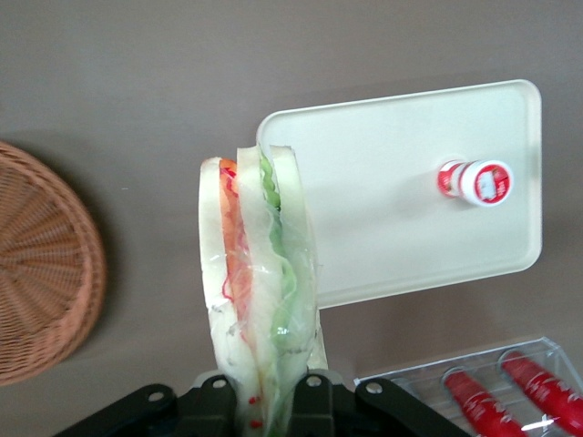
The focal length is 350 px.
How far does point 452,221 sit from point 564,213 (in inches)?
6.80

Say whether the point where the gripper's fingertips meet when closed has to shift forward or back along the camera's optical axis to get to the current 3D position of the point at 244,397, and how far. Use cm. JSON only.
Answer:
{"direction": "back", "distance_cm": 5.0}

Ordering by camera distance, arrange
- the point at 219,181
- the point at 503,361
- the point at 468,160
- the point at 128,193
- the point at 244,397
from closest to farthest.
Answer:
the point at 244,397, the point at 219,181, the point at 128,193, the point at 468,160, the point at 503,361

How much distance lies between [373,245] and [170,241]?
0.885 feet

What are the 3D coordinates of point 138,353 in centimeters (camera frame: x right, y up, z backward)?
(-21.3, -17.7, -47.8)

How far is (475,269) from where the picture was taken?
0.510m

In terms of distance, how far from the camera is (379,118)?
1.483ft

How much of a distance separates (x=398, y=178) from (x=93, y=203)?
1.281 ft

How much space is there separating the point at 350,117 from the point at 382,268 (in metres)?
0.208

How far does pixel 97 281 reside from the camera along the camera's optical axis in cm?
39.8

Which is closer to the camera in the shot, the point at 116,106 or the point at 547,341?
the point at 116,106

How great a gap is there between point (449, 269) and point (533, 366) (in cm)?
19.0

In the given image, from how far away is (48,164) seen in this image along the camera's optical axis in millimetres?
421

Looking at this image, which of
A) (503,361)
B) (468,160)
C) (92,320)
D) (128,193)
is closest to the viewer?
(92,320)

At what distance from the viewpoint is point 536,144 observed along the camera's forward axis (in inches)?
18.96

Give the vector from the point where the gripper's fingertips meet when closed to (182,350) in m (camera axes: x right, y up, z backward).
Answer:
(-0.142, -0.123, -0.321)

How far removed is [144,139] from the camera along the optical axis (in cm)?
42.9

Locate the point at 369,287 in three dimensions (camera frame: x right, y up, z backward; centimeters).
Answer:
(10.5, -8.9, -49.5)

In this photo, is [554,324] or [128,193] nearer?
[128,193]

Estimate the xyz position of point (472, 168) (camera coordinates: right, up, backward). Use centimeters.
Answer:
(20.2, 6.3, -40.0)

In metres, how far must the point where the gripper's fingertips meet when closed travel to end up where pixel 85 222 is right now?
0.313

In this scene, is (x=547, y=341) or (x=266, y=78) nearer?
(x=266, y=78)

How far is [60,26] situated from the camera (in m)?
0.397

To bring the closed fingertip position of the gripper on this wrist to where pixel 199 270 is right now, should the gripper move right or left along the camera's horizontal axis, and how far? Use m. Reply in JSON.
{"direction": "left", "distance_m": 0.112}

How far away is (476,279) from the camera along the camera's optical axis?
514 mm

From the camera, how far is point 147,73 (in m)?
0.415

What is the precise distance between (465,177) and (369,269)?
0.567ft
